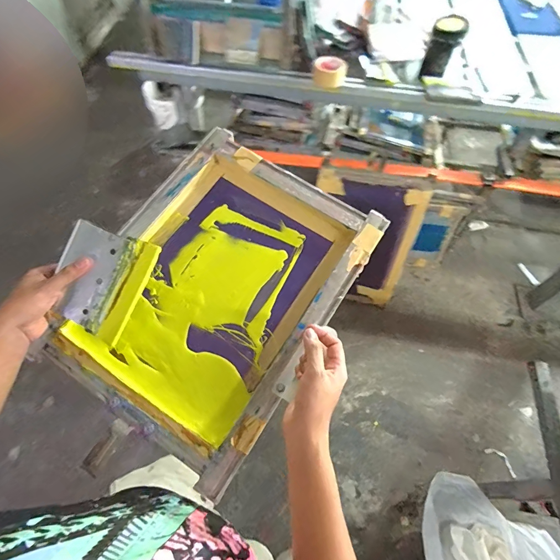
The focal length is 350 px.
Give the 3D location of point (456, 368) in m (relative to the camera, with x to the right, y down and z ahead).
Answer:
(0.798, 0.399, 1.581)

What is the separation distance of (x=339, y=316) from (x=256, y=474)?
75.7cm

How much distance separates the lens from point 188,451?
1.576ft

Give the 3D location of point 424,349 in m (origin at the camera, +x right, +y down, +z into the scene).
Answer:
(0.675, 0.324, 1.629)

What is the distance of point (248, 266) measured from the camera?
1.974 feet

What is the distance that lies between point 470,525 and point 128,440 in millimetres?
1224

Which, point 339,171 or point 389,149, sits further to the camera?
point 389,149

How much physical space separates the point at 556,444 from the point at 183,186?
92.5 cm

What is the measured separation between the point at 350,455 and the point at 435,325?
73.0cm

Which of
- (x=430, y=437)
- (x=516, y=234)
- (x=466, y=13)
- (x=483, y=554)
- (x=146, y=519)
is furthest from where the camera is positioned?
(x=516, y=234)

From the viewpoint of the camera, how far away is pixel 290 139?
1.879 m

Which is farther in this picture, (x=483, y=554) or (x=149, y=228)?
(x=483, y=554)

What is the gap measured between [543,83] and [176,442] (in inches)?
66.01

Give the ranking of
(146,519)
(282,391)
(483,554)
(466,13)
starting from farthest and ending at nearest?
1. (466,13)
2. (483,554)
3. (282,391)
4. (146,519)

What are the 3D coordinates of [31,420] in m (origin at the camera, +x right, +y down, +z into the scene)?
(-1.049, 0.593, 1.477)

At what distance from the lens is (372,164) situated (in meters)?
1.330

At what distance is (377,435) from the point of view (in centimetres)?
139.8

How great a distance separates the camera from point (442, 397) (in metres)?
1.507

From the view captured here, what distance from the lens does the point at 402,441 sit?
138.5 centimetres

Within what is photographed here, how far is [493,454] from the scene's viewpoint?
1381 mm

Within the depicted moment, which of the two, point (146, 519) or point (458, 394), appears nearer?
point (146, 519)

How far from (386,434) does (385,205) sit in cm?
91.2

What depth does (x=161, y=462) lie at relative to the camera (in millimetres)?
725
